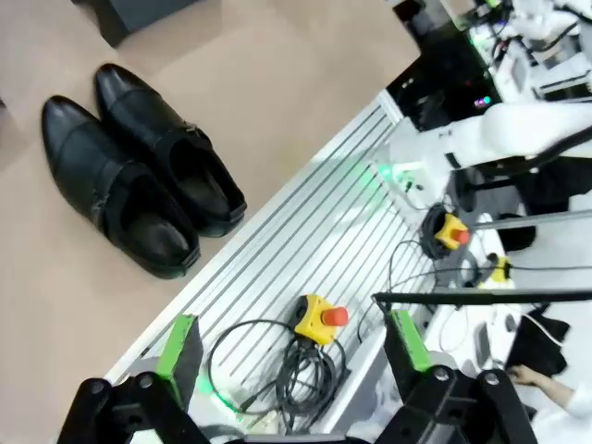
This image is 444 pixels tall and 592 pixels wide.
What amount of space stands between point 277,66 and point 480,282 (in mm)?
864

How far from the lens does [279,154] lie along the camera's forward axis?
51.2 centimetres

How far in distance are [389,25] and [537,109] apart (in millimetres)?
440

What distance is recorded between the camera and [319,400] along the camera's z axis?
639mm

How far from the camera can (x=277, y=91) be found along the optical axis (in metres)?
0.522

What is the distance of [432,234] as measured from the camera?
0.907m

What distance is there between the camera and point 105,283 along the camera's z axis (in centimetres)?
35.8

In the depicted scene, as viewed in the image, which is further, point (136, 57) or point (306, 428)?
point (306, 428)

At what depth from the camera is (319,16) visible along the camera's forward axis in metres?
0.600

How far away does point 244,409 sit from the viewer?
1.737 ft

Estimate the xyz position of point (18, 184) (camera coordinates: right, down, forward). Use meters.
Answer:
(-0.334, -0.051, 0.304)

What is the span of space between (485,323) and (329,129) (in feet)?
2.956

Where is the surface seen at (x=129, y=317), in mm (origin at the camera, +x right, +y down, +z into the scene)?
(-205, 111, 369)

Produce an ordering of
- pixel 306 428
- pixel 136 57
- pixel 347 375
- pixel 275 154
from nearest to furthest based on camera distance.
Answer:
1. pixel 136 57
2. pixel 275 154
3. pixel 306 428
4. pixel 347 375

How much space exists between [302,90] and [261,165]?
0.552 ft

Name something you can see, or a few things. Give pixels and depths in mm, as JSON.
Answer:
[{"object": "yellow emergency stop button", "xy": [321, 318], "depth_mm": 610}]

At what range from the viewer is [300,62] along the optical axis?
1.823 ft

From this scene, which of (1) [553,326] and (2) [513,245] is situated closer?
(1) [553,326]
